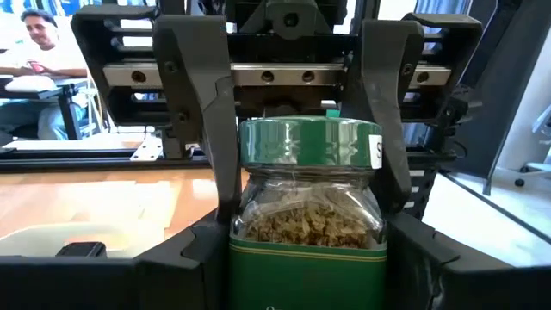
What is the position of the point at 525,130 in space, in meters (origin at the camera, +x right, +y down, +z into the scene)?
(2.032, -0.227, 2.265)

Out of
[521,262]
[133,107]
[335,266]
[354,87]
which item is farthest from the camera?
[521,262]

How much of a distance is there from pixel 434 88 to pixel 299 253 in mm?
130

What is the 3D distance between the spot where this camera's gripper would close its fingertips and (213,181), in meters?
0.435

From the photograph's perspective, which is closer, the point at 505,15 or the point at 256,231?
the point at 256,231

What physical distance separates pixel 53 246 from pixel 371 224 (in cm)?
30.3

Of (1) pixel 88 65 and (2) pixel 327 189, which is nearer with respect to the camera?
(2) pixel 327 189

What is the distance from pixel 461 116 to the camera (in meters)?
0.603

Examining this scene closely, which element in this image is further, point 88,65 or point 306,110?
point 306,110

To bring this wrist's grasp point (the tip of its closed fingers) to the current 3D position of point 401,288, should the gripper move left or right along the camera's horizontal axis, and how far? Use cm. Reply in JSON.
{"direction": "right", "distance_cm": 2.2}

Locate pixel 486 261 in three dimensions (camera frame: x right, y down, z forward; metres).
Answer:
(0.044, 0.022, 0.058)

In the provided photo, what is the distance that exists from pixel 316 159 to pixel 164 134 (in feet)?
1.754

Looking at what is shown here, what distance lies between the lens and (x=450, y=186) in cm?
227.8

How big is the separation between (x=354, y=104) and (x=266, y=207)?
0.065 metres

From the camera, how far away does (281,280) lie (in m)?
0.069

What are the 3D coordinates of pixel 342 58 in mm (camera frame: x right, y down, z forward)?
(32, -49, 138)

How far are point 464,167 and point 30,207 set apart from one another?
9.120 ft

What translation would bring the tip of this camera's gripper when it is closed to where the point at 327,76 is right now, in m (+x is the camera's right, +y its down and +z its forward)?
(0.014, -0.059, 0.027)

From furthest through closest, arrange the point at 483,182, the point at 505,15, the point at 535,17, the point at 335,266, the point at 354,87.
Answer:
the point at 483,182, the point at 535,17, the point at 505,15, the point at 354,87, the point at 335,266

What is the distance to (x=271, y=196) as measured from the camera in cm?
7.6

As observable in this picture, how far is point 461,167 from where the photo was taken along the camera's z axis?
2.387 metres

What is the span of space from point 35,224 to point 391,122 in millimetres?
487

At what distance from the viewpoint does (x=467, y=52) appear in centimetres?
13.4

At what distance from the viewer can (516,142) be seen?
2315 mm

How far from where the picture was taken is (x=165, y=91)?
0.117 metres

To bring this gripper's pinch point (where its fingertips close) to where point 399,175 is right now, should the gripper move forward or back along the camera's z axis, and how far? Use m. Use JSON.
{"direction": "back", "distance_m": 0.020}

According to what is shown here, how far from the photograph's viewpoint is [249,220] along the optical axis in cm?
7.5
